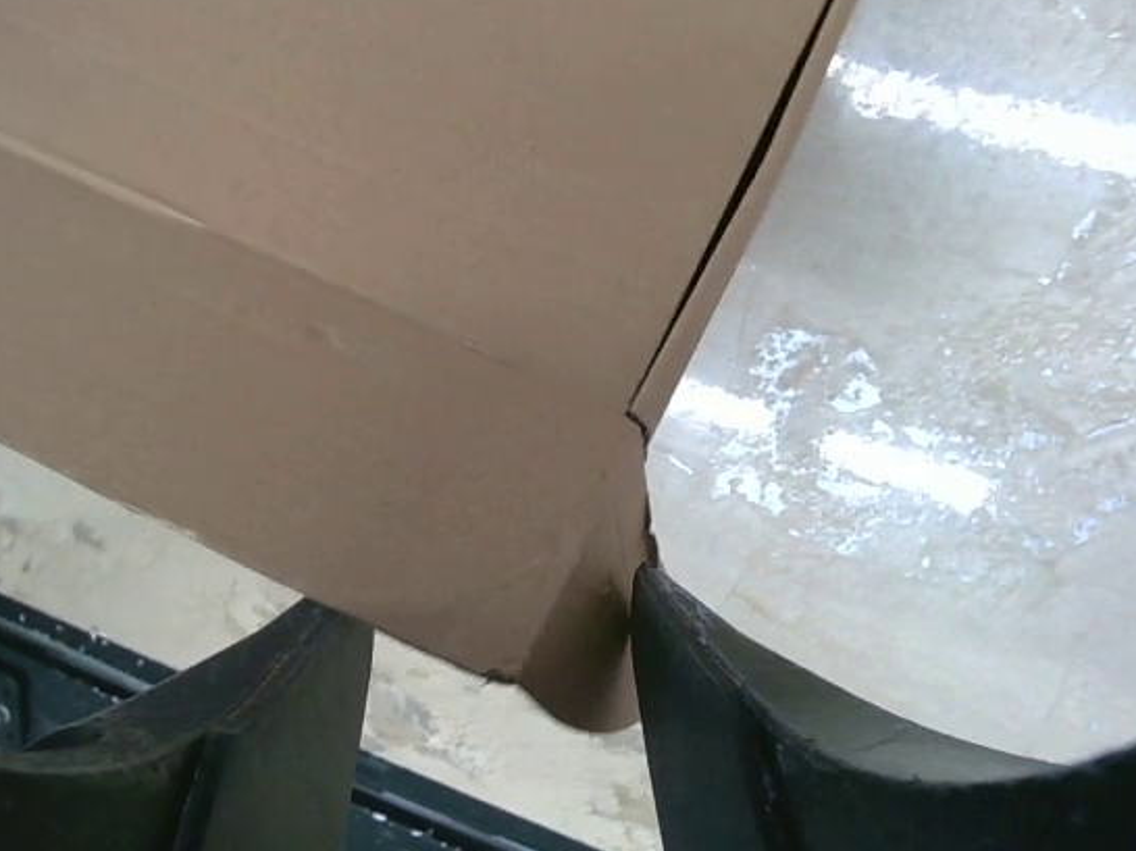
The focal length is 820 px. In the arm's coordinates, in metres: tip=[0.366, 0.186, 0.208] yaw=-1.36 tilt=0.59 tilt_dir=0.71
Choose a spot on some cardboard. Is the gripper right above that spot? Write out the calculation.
Cardboard: pixel (338, 265)
Going straight down, the gripper lands at: (653, 357)
Offset right in the picture ≈ -0.030 m
Offset up in the picture ≈ 0.055 m
Picture right, in the arm's axes = (cos(yaw), sin(yaw)) = (cos(-1.36), sin(-1.36)) = (0.209, -0.978)
Picture up, in the arm's axes = (-sin(yaw), cos(yaw)) = (0.978, 0.209)
Move = offset right · picture right + offset up · picture up = -0.030 · (0.209, -0.978) + 0.055 · (0.978, 0.209) = (0.048, 0.041) m
Goal = tip + move = (0.366, 0.186) + (0.048, 0.041) = (0.414, 0.227) m
Length of the move = √(0.048² + 0.041²) = 0.063 m
Lined up (within 0.02 m)? 0.063 ≥ 0.02, so no
